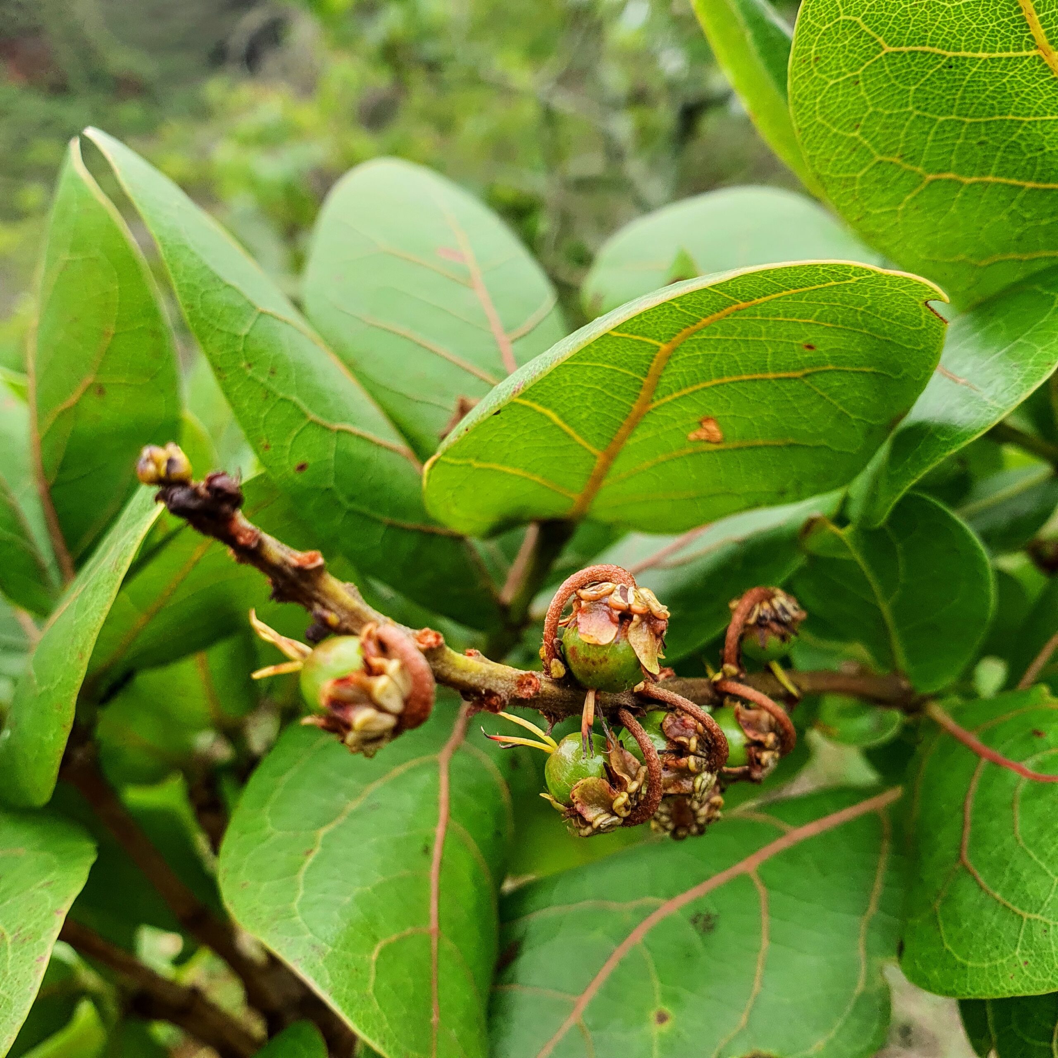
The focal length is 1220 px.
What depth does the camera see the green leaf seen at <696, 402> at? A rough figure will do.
16 centimetres
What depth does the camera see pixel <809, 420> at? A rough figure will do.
16 centimetres
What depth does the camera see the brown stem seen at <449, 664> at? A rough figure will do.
14 centimetres
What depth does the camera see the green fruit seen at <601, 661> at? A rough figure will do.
14 centimetres
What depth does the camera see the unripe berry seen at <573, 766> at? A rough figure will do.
14 centimetres
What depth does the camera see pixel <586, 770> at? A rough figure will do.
14 centimetres
